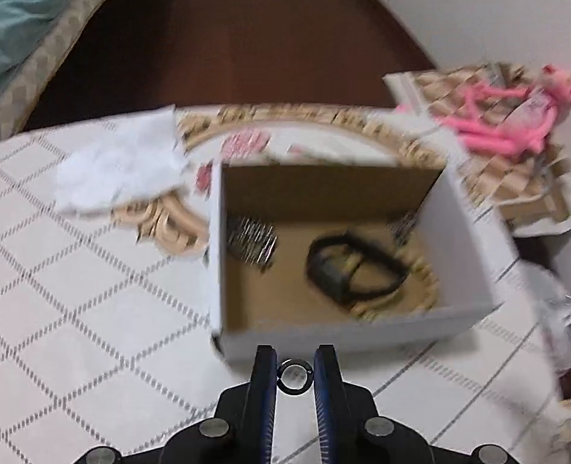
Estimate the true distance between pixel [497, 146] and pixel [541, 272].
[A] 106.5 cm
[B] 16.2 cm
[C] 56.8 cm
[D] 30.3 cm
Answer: D
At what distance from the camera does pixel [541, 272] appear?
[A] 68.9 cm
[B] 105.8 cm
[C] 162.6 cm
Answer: A
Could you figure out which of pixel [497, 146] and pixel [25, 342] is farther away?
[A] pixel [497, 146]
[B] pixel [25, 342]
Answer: A
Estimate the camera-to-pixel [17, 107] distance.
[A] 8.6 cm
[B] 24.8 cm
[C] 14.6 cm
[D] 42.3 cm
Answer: D
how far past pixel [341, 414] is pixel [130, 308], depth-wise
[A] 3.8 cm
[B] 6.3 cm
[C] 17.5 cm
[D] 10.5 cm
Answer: C
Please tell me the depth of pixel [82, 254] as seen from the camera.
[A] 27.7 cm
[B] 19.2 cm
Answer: A
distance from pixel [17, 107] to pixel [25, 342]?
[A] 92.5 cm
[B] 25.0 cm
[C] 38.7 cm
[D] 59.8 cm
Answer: C
